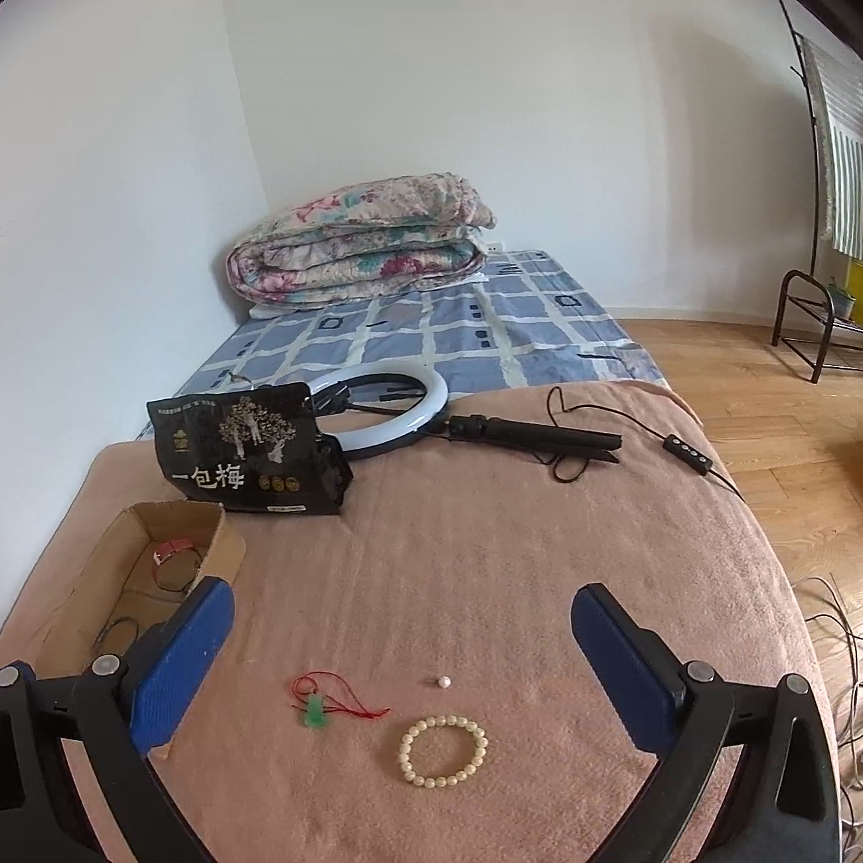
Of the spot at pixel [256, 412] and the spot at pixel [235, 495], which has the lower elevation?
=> spot at pixel [235, 495]
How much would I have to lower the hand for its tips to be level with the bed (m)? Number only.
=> 0.199
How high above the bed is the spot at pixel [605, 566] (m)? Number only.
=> 0.000
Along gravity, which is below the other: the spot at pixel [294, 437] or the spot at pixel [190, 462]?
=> spot at pixel [190, 462]
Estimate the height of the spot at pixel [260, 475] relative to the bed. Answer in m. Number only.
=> 0.056
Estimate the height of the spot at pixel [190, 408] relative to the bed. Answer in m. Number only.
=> 0.134
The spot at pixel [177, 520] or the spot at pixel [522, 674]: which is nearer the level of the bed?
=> spot at pixel [522, 674]
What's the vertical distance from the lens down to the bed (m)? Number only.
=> 0.307
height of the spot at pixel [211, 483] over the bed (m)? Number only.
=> 0.048
